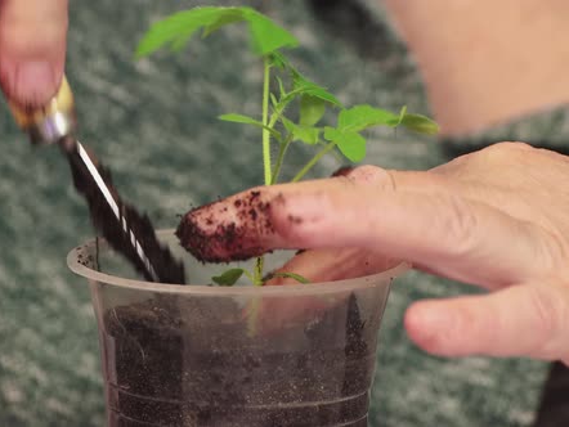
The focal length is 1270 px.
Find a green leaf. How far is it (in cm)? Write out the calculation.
Pixel: (213, 23)
Endpoints: (147, 31), (294, 36)
Apparent size = √((294 − 147)² + (36 − 31)²) = 147 px
Actual size ≈ 4.2 cm
Depth = focal length × actual size / apparent size = 1270 × 4.2 / 147 = 36.3 cm
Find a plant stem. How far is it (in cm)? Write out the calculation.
Pixel: (264, 154)
Endpoints: (259, 283), (267, 57)
Apparent size = √((267 − 259)² + (283 − 57)²) = 226 px
Actual size ≈ 6.9 cm
Depth = focal length × actual size / apparent size = 1270 × 6.9 / 226 = 38.8 cm
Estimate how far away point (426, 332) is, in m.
0.338
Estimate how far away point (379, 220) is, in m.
0.345
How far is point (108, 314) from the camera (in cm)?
36.9
